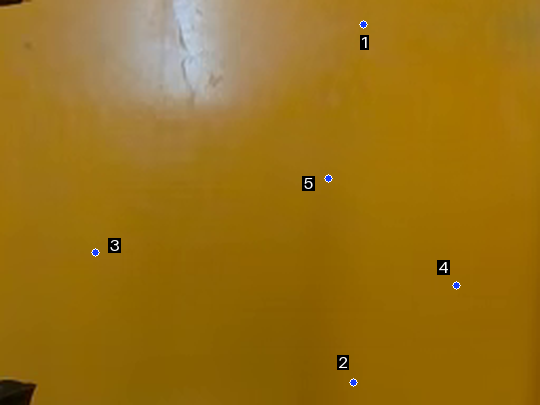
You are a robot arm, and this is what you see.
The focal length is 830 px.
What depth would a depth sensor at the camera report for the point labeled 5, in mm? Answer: 232 millimeters
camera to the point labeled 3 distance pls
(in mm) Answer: 277 millimeters
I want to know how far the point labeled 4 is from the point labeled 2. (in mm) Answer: 42 millimeters
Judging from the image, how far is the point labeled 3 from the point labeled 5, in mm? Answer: 87 millimeters
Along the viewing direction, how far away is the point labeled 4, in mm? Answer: 213 millimeters
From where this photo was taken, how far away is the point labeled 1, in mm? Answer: 224 millimeters
